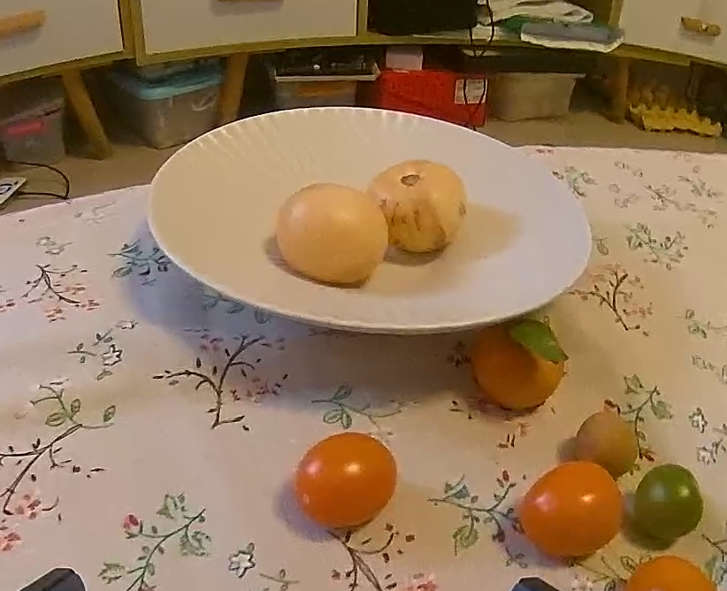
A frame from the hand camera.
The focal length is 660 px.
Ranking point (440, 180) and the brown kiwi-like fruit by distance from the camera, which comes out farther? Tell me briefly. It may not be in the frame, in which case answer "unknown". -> Farther: point (440, 180)
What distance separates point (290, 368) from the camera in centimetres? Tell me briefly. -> 26.8 centimeters from the camera.
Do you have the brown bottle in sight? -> No.
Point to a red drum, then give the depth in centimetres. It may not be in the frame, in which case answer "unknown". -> unknown
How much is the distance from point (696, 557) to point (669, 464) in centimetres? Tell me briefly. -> 3.7 centimeters or so.
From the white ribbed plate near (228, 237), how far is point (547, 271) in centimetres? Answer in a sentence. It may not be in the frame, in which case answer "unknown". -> It's about 14.5 centimeters.
